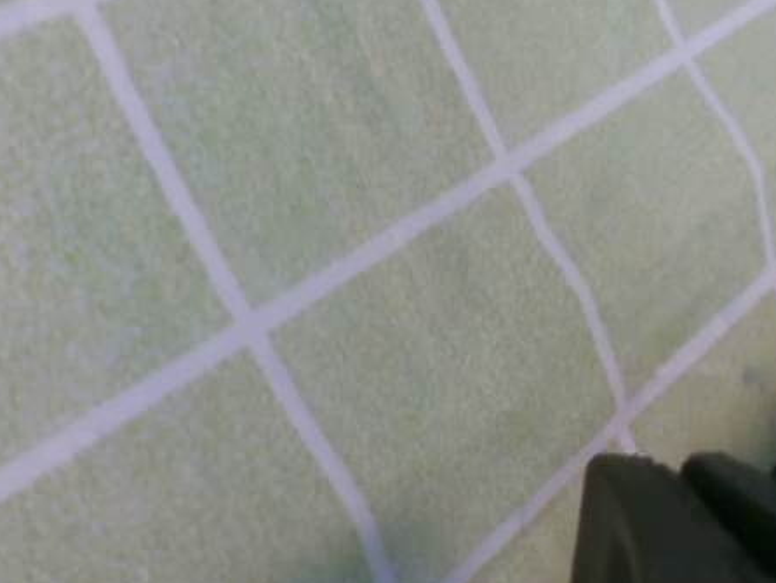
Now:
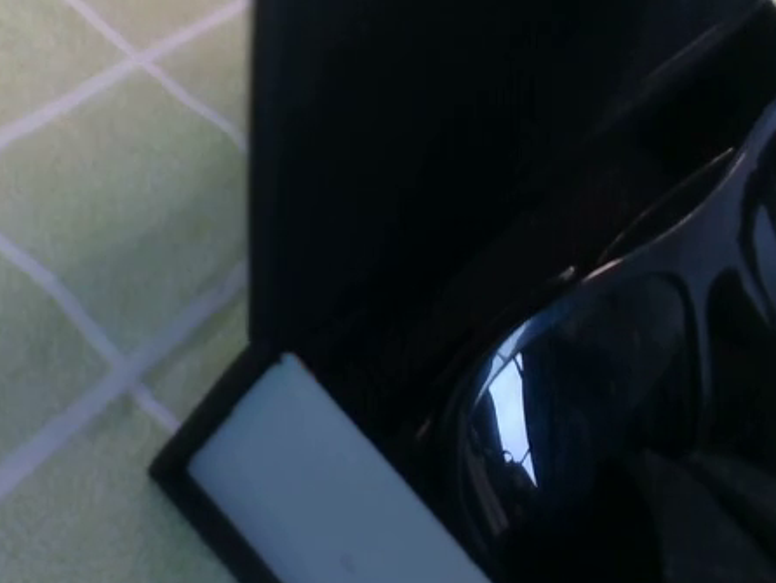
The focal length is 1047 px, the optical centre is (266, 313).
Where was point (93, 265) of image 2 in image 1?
[401, 468]
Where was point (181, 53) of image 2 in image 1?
[553, 159]
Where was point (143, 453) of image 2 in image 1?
out of view
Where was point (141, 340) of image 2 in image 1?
[428, 578]
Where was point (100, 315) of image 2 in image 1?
[394, 542]
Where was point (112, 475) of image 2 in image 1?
out of view
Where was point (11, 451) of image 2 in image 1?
out of view
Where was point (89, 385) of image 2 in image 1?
out of view
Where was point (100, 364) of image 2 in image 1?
out of view
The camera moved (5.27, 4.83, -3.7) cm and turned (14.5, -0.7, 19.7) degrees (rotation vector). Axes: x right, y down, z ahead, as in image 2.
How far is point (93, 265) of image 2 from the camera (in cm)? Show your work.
Same point in image 1: (401, 468)
Lens distortion: small
Corrected for the turn = (401, 468) rotated by (-14.5, 0.7, -19.7) degrees = (518, 688)
Parallax in x = 518 - 93 = 425 px
Pixels from centre = 518 - 266 = 252 px
Depth = (focal length × move right - pixels from centre × move ahead) / parallax = (1047 × 5.27 - 252 × (-3.7)) / 425 = (5517.69 - (-932.4)) / 425 = 6450.09 / 425 = 15.2 cm
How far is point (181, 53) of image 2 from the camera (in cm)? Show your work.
Same point in image 1: (553, 159)
Lens distortion: small
Corrected for the turn = (553, 159) rotated by (-14.5, 0.7, -19.7) degrees = (539, 331)
Parallax in x = 539 - 181 = 358 px
Pixels from centre = 539 - 266 = 273 px
Depth = (focal length × move right - pixels from centre × move ahead) / parallax = (1047 × 5.27 - 273 × (-3.7)) / 358 = (5517.69 - (-1010.1)) / 358 = 6527.79 / 358 = 18.2 cm
